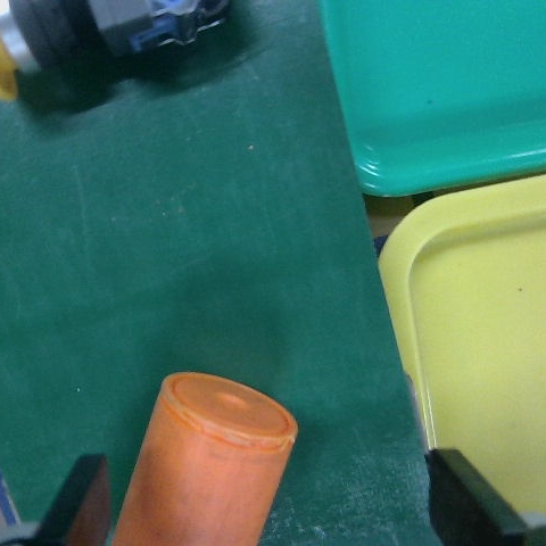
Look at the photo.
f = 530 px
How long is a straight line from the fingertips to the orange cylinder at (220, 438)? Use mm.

27 mm

